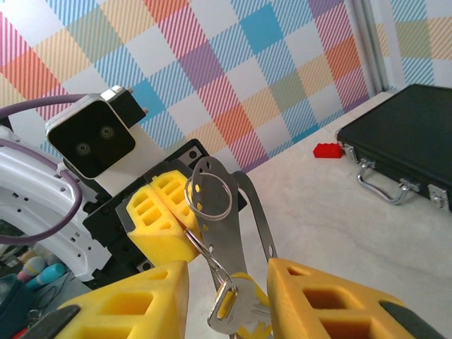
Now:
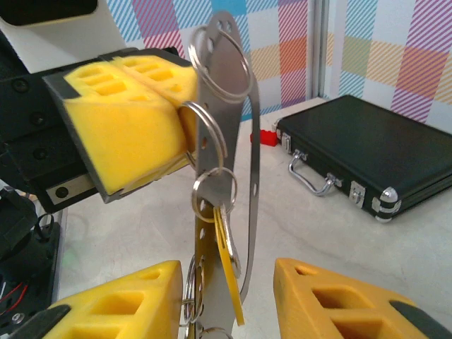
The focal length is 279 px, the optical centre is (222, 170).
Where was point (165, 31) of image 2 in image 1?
[213, 78]
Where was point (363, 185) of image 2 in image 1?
[442, 187]
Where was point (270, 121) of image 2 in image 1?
[333, 131]
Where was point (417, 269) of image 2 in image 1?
out of view
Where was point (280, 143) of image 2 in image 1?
[344, 154]
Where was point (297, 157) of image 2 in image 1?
[364, 166]
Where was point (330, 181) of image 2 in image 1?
[405, 187]
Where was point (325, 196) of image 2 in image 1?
[404, 204]
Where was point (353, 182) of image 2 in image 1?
[430, 186]
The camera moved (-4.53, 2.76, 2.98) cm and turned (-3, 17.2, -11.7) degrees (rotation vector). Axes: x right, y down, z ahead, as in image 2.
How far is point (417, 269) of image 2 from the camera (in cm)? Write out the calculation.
Match in image 1: out of view, so can't triangulate
Depth ≈ 35.8 cm
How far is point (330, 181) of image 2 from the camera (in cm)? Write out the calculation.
Match in image 1: (405, 187)
Lens distortion: small
With the camera's turn undone = (405, 187) rotated by (3, -17.2, 11.7) degrees = (298, 195)
Disparity in x = 298 − 330 = -32 px
Pixels from centre = 298 − 222 = 76 px
Depth = (focal length × move right − pixels from centre × move ahead) / disparity = (279 × (-4.53) − 76 × 2.98) / (-32) = (-1263.87 − 226.48) / (-32) = -1490.35 / (-32) = 46.6 cm
